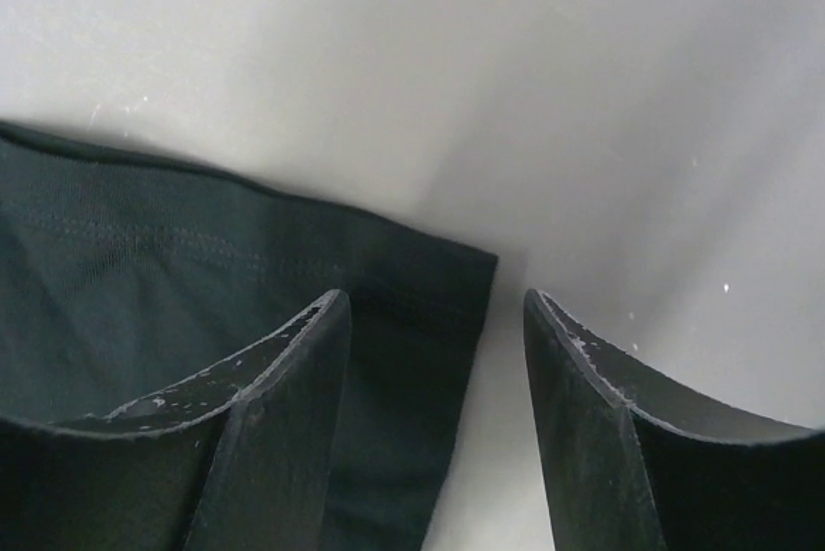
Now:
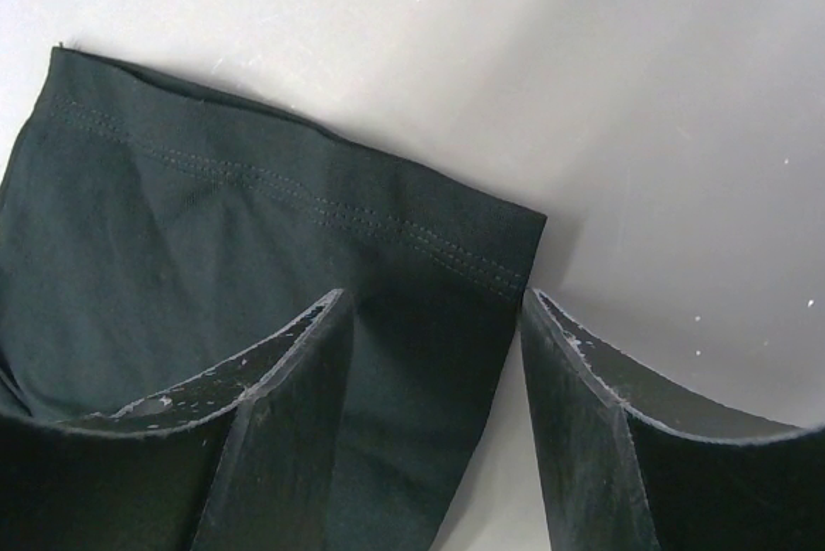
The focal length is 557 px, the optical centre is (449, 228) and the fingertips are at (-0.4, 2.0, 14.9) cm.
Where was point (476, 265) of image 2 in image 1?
[431, 310]
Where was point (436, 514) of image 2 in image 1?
out of view
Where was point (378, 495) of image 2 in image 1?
[349, 548]
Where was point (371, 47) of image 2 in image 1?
[274, 85]
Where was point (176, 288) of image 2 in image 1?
[88, 366]
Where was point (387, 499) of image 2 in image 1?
out of view
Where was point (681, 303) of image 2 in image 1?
[622, 311]
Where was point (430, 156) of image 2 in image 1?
[365, 201]
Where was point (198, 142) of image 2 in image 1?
[97, 208]
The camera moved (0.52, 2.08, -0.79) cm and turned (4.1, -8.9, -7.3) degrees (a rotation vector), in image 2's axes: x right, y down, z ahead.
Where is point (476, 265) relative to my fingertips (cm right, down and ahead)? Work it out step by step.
Same point in image 1: (431, 310)
Lens distortion: small
Without the rotation = (431, 310) rotated by (-4.1, 8.9, 7.3) degrees = (505, 354)
Parallax in y = 354 - 265 = 89 px
Pixels from centre = 354 - 228 = 126 px
Depth = (focal length * move down - pixels from centre * move ahead) / parallax = (557 * 2.08 - 126 * (-0.79)) / 89 = (1158.56 - (-99.54)) / 89 = 1258.1 / 89 = 14.1 cm
Right of the camera = (x - centre x) * depth / focal length = (476 - 449) * 14.1 / 557 = 0.7 cm
Down from the camera = (y - centre y) * depth / focal length = (265 - 228) * 14.1 / 557 = 0.9 cm
Offset = (right, down, depth) - fingertips = (0.7, 0.9, 14.1) - (-0.4, 2.0, 14.9) = (1.1, -1.1, -0.8) cm
Between the fingers? maybe
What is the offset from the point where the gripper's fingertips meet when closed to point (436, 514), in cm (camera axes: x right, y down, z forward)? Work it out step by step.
Same point in image 1: out of view, so can't triangulate
Depth ≈ 16.0 cm
Right of the camera = (x - centre x) * depth / focal length = (436 - 449) * 16.0 / 557 = -0.4 cm
Down from the camera = (y - centre y) * depth / focal length = (514 - 228) * 16.0 / 557 = 8.2 cm
Offset = (right, down, depth) - fingertips = (-0.4, 8.2, 16.0) - (-0.4, 2.0, 14.9) = (0.0, 6.2, 1.1) cm
Between the fingers? no
